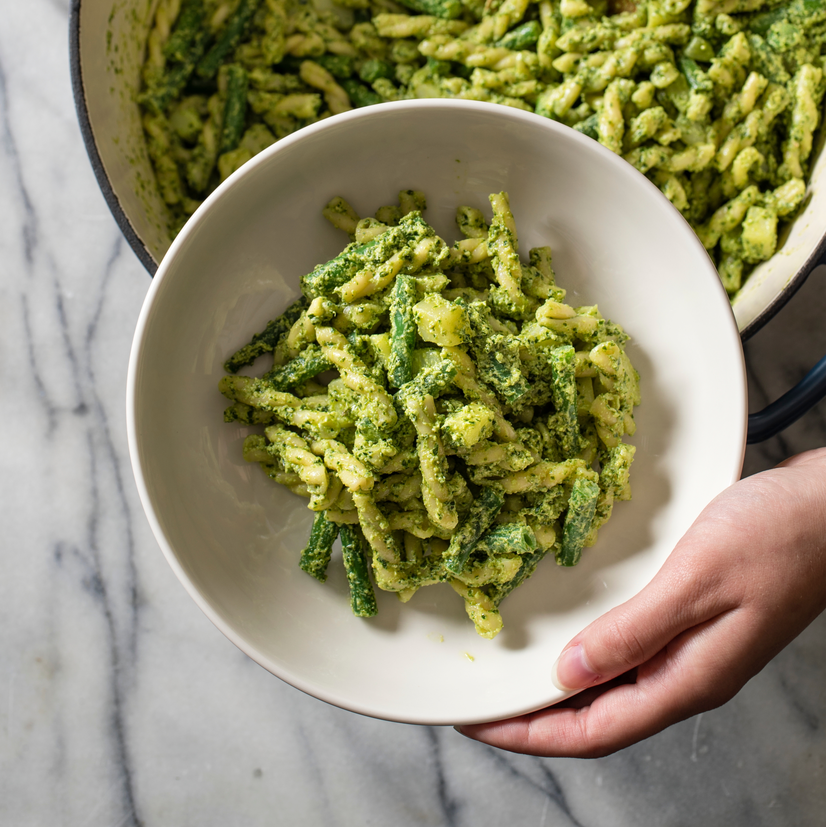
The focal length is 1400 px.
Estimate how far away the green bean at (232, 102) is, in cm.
54.0
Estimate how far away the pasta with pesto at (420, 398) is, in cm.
47.9
